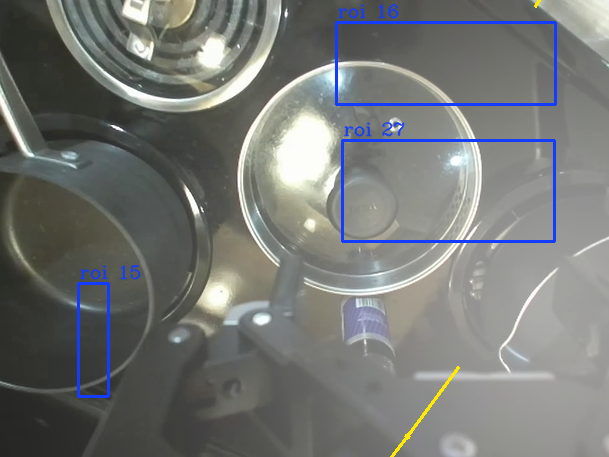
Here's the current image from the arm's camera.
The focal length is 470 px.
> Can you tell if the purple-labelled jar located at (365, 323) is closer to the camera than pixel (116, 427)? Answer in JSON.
{"result": false}
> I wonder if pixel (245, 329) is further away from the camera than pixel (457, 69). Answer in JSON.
{"result": false}
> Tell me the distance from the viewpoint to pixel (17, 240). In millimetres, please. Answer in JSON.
{"result_mm": 443}
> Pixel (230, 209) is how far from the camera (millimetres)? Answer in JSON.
{"result_mm": 444}
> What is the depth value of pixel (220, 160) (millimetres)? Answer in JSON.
{"result_mm": 426}
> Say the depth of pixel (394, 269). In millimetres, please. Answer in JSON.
{"result_mm": 439}
